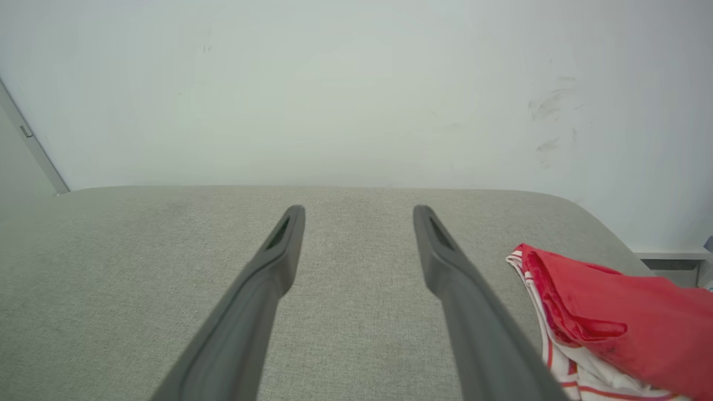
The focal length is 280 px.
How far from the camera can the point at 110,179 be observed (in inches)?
32.43

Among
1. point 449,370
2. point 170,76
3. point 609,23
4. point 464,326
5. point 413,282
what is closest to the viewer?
point 464,326

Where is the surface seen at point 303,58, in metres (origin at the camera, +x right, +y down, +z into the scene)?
(-0.109, -0.297, 0.581)

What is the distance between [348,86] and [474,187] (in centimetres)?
39.2

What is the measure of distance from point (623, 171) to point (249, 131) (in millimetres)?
904

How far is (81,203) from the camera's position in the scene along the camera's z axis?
0.528 meters

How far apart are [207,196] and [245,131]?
238mm

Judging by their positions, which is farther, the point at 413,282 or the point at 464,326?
the point at 413,282

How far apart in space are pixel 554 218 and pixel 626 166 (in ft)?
1.294

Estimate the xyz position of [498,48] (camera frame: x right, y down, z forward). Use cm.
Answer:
(28.7, -29.5, 53.1)

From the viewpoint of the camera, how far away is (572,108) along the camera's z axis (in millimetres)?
562

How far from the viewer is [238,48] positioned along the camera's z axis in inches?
23.06

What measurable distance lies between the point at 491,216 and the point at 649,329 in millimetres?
223

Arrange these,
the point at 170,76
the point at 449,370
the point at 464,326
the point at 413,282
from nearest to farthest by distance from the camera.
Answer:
the point at 464,326 < the point at 449,370 < the point at 413,282 < the point at 170,76

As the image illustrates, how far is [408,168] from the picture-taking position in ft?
2.222

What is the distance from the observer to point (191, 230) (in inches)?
15.77

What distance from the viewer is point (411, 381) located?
0.712 ft

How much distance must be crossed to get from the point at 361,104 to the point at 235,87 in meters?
0.297

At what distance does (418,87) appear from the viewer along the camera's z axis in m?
0.583

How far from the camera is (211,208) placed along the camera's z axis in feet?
1.511

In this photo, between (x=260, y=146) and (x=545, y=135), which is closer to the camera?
(x=545, y=135)

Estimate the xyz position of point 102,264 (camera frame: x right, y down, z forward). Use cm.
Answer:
(-33.6, 9.1, 34.7)

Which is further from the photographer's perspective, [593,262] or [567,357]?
[593,262]
